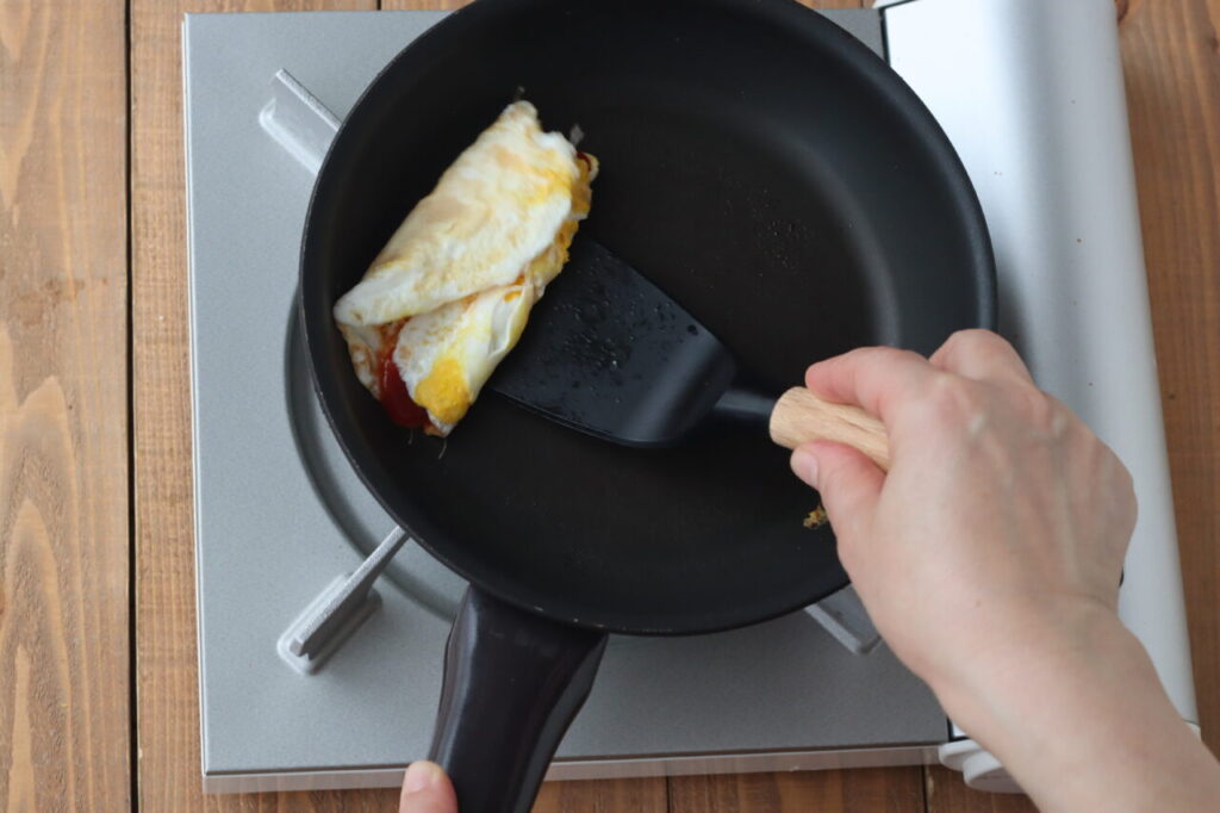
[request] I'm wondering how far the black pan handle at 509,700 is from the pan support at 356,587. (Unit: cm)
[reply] 7.3 cm
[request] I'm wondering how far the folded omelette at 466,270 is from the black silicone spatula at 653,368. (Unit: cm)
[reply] 6.7 cm
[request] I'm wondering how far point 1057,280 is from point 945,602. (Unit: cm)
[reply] 16.8 cm
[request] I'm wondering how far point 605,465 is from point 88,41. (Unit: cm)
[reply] 23.9 cm
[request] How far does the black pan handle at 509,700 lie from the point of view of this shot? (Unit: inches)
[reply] 18.8 in
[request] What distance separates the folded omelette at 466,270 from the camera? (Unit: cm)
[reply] 53.2 cm
